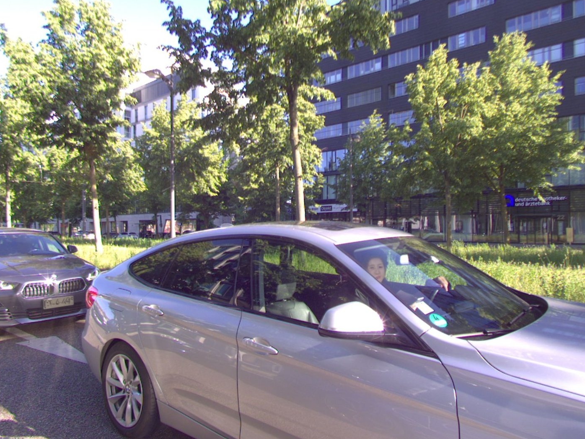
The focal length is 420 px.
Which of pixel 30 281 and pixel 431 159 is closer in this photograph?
pixel 30 281

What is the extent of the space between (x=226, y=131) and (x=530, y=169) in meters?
21.7

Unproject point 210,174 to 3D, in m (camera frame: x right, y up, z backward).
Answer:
(-6.27, 3.37, -31.65)

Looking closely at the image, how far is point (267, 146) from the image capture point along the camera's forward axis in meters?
25.4

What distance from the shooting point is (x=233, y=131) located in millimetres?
11555

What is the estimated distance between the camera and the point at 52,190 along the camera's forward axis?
144ft

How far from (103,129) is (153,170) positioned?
53.9 ft

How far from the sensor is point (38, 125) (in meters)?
15.5

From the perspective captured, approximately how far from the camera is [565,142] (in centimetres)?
2835

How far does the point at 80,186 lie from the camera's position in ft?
124

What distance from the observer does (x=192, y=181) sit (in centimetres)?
3061

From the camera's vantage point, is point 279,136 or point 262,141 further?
point 262,141

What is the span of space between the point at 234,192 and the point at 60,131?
32.4 meters

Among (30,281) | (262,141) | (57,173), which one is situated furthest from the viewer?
(57,173)

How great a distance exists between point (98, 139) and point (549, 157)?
24757 millimetres

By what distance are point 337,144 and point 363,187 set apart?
20.9 metres

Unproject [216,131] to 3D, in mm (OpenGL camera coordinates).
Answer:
(-2148, 2389, -11621)

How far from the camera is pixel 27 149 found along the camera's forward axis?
22562 millimetres

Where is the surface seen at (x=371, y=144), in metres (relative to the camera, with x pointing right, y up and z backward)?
(6.10, 5.73, -33.20)

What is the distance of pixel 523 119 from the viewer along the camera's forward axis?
28.5 meters

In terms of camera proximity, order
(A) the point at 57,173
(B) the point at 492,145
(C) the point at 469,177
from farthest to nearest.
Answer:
1. (A) the point at 57,173
2. (C) the point at 469,177
3. (B) the point at 492,145

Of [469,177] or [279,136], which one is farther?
[469,177]

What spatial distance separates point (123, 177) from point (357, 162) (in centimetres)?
2064
